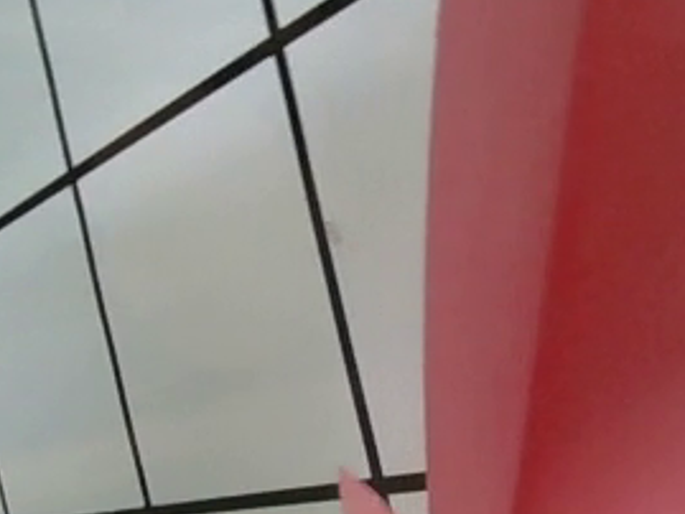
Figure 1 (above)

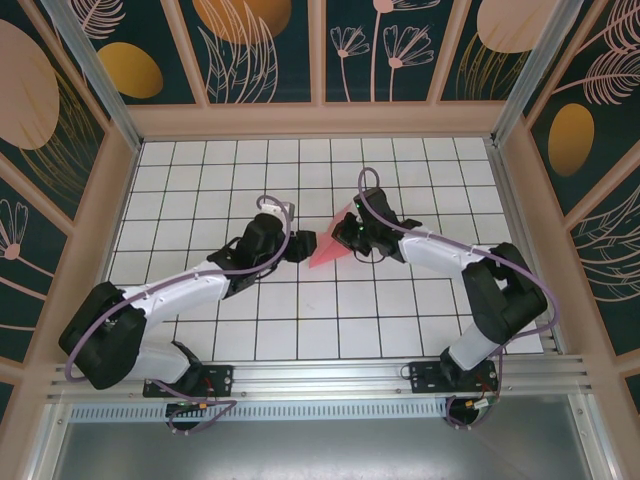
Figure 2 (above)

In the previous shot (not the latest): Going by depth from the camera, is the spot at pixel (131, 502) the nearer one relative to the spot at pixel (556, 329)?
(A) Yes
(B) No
B
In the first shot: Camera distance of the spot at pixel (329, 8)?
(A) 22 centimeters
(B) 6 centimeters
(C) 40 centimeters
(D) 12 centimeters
A
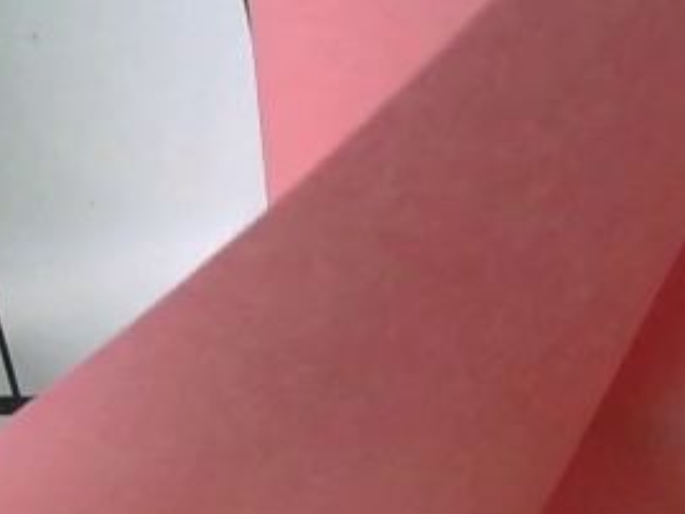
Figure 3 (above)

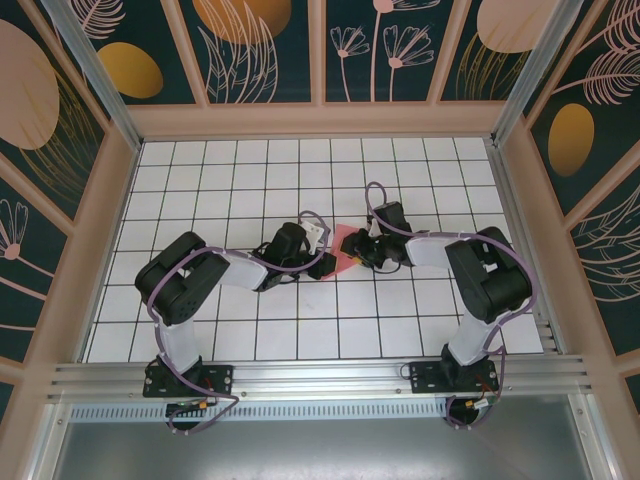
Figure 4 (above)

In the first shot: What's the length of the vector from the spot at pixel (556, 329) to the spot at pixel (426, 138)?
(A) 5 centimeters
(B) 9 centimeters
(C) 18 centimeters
A
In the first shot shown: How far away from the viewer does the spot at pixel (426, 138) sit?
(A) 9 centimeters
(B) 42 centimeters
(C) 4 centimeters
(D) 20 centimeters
D
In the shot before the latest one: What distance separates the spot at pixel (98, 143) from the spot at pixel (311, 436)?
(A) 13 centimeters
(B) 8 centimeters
B
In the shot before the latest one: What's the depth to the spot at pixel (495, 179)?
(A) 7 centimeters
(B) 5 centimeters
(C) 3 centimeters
A
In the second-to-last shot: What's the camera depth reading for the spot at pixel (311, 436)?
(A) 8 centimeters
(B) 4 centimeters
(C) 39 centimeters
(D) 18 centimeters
A
